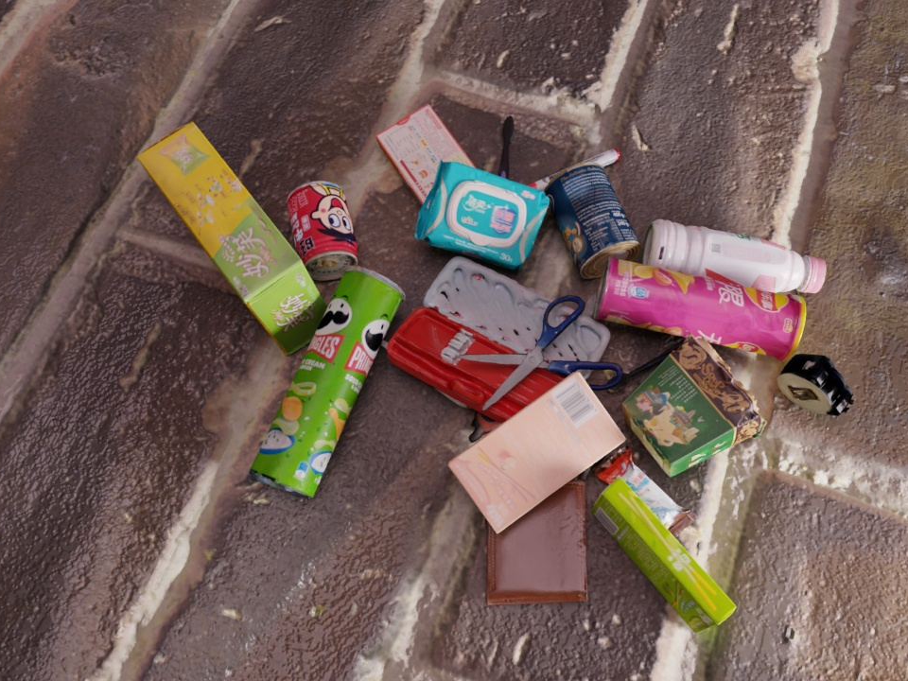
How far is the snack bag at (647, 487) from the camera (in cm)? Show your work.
Opposite edges: (607, 457), (679, 532)
True span ~ 10.6 cm
Span in pixels = sqrt((679 - 607)**2 + (532 - 457)**2) = 104 px
Focal length ~ 870 px
Distance = focal length * true span / span in pixels = 870 * 10.6 / 104 = 88.7 cm
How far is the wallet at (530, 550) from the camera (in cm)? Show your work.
Opposite edges: (572, 481), (571, 602)
True span ~ 12.0 cm
Span in pixels = sqrt((572 - 571)**2 + (602 - 481)**2) = 121 px
Distance = focal length * true span / span in pixels = 870 * 12.0 / 121 = 86.3 cm
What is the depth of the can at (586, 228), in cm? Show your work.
Opposite edges: (556, 176), (602, 274)
True span ~ 12.2 cm
Span in pixels = sqrt((602 - 556)**2 + (274 - 176)**2) = 108 px
Distance = focal length * true span / span in pixels = 870 * 12.2 / 108 = 98.3 cm
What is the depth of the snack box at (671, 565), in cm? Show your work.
Opposite edges: (602, 491), (720, 623)
True span ~ 17.0 cm
Span in pixels = sqrt((720 - 602)**2 + (623 - 491)**2) = 177 px
Distance = focal length * true span / span in pixels = 870 * 17.0 / 177 = 83.6 cm
